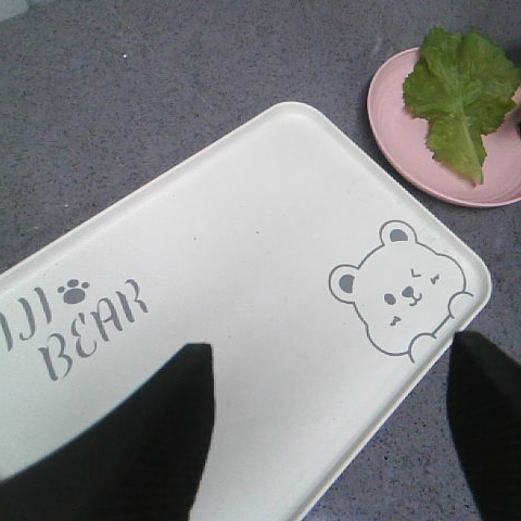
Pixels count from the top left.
Q: is the gripper right of the bear drawing?
[a] Yes
[b] No
A: [b] No
Q: Is the tray located at (x=277, y=250) farther from the gripper's fingertips than 20 centimeters, taking the shortest straight path?
[a] Yes
[b] No
A: [a] Yes
